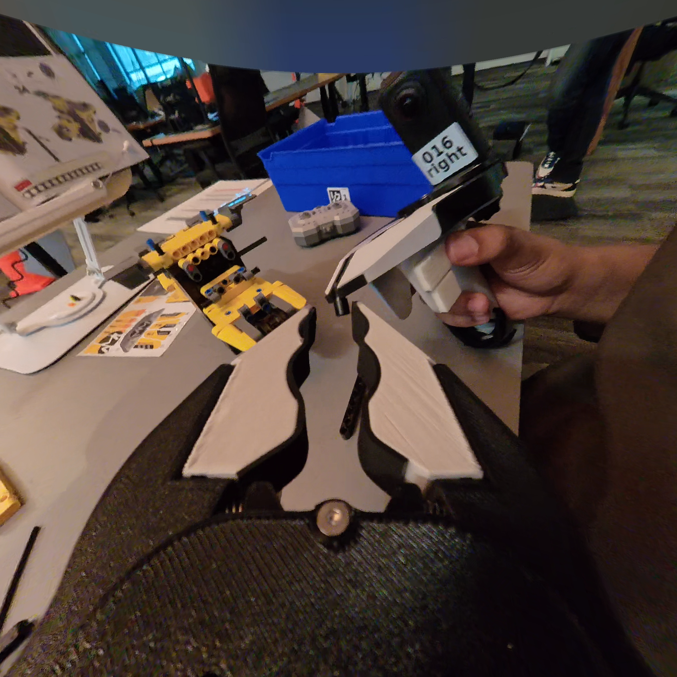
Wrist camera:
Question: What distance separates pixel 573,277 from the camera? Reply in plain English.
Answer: I'd estimate 198 millimetres.

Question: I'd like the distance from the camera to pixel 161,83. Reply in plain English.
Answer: Maybe 1986 millimetres.

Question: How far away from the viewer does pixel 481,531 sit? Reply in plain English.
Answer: That's 53 millimetres.

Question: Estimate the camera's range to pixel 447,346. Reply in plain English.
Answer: It's roughly 256 millimetres from the lens.

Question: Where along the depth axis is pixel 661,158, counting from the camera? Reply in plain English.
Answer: Maybe 1867 millimetres.

